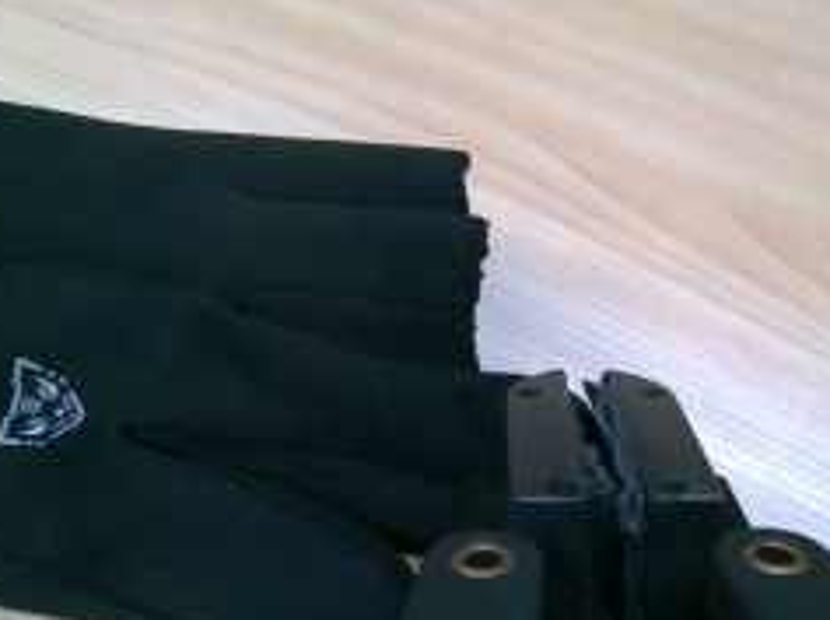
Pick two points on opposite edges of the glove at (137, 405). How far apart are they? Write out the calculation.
True span ≈ 7.6 cm
Edge pixels: (85, 619), (167, 285)
Span in the image = √((167 − 85)² + (619 − 285)²) = 344 px
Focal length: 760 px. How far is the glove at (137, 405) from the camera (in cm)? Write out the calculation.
Distance from the camera = focal length × true span / span in the image = 760 × 7.6 / 344 = 16.8 cm
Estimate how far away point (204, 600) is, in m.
0.158
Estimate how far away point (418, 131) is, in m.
0.222
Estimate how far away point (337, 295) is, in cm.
18.5
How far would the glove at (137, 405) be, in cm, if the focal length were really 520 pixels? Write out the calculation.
Distance from the camera = focal length × true span / span in the image = 520 × 7.6 / 344 = 11.5 cm
